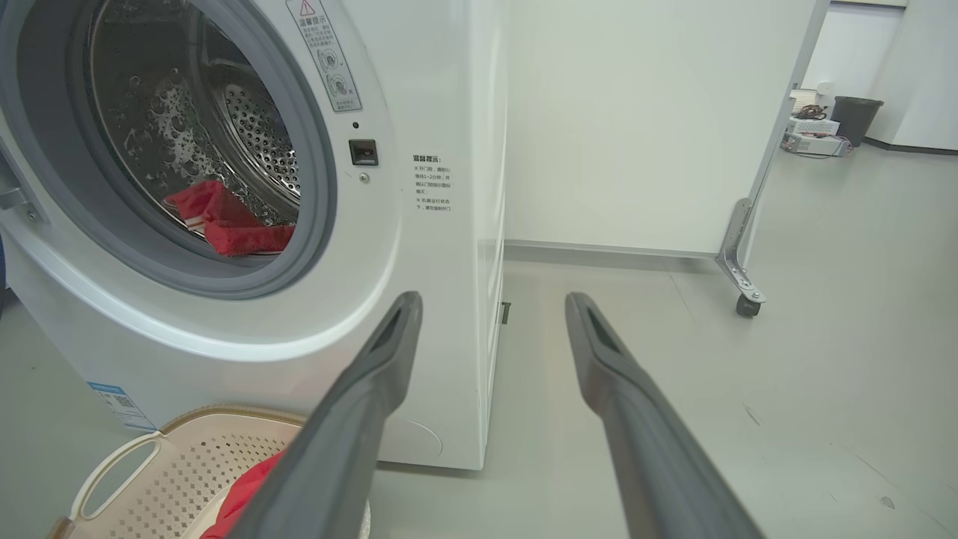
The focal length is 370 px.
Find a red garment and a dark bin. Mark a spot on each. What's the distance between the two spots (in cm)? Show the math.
Red garment: pixel (225, 225), depth ≈ 45.0 cm
Dark bin: pixel (856, 120), depth ≈ 243.4 cm
Gap in the image plane ≈ 322.1 cm
Depth gap = 243.4 − 45.0 = 198.4 cm
Total distance = √(gap in the image plane² + depth gap²) = √(322.1² + 198.4²) = 378.3 cm
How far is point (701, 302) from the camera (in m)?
0.91
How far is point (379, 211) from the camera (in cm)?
33.0
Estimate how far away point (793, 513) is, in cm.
48.7
